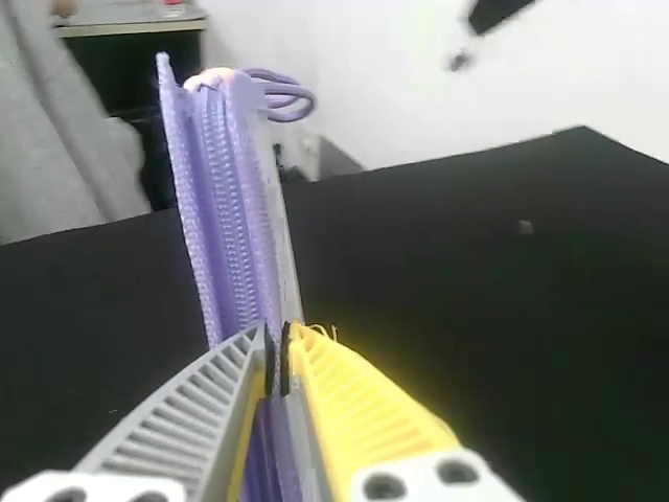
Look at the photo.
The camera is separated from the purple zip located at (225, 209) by 0.149 m.
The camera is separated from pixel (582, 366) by 0.319 m.
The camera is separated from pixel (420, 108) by 1.080 m.
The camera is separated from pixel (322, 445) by 0.097 m.
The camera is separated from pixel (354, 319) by 0.346 m.
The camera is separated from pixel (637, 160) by 0.544 m.
